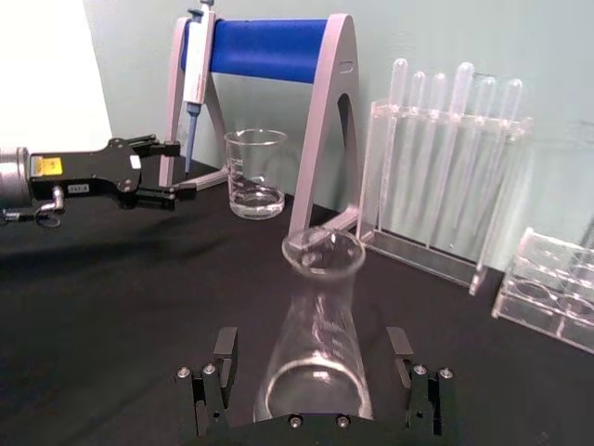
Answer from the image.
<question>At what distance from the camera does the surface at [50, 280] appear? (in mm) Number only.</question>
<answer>405</answer>
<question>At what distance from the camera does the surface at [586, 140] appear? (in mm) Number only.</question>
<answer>350</answer>
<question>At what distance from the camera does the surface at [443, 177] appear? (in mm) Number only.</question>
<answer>448</answer>
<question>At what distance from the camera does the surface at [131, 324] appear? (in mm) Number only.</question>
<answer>347</answer>
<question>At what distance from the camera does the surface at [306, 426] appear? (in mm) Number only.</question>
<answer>100</answer>
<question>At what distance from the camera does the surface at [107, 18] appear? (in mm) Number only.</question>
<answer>848</answer>
